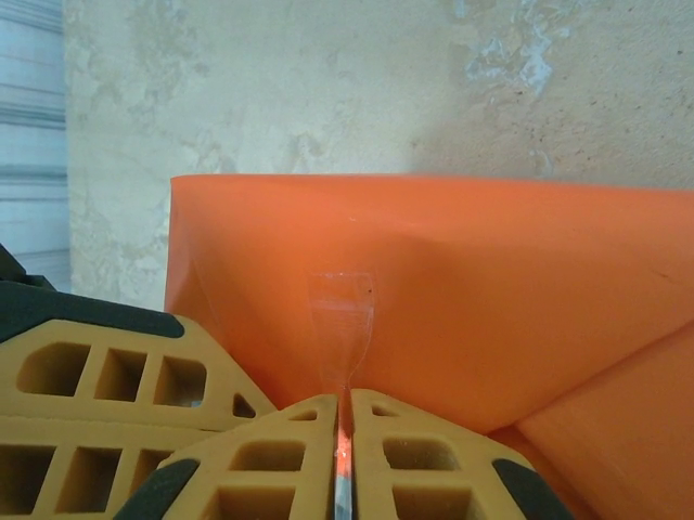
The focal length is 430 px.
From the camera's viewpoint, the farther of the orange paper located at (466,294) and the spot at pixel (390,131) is the spot at pixel (390,131).
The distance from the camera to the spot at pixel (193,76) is 0.355 m.
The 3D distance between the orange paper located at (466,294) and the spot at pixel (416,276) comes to 0.010 m.
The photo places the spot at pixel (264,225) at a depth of 0.102 m.
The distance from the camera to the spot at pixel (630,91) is 0.178 m.
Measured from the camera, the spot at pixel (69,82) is 0.500 m away.
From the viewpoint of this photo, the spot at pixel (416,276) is 0.082 m away.
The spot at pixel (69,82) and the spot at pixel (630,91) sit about 0.566 m from each other.
